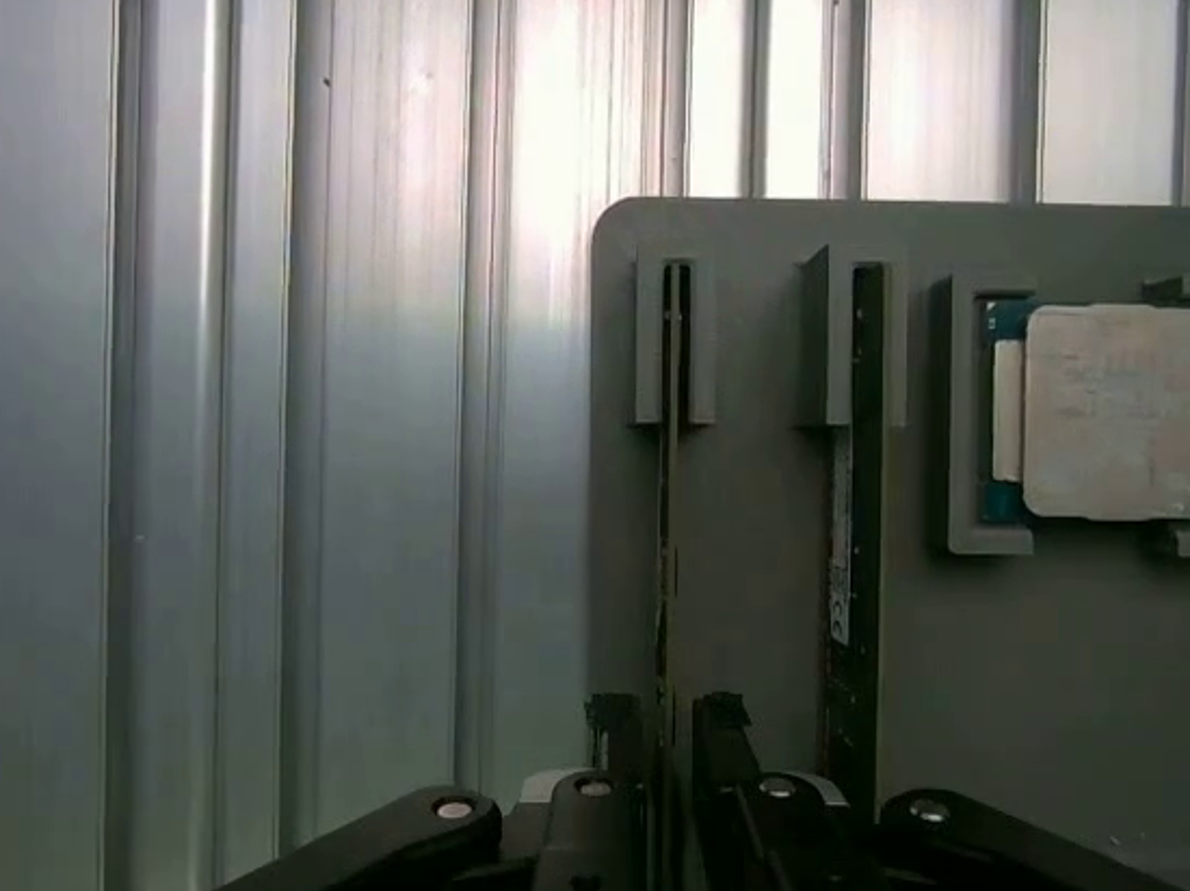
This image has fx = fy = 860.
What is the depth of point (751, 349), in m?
0.18
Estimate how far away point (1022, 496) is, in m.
0.17
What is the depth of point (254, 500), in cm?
19.2
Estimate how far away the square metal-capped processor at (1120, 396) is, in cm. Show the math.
Actual size ≈ 4.3 cm
Endpoints: (1120, 306), (1120, 520)
Apparent size = 520 − 306 = 214 px
Depth = focal length × actual size ÷ apparent size = 860 × 4.3 ÷ 214 = 17.3 cm
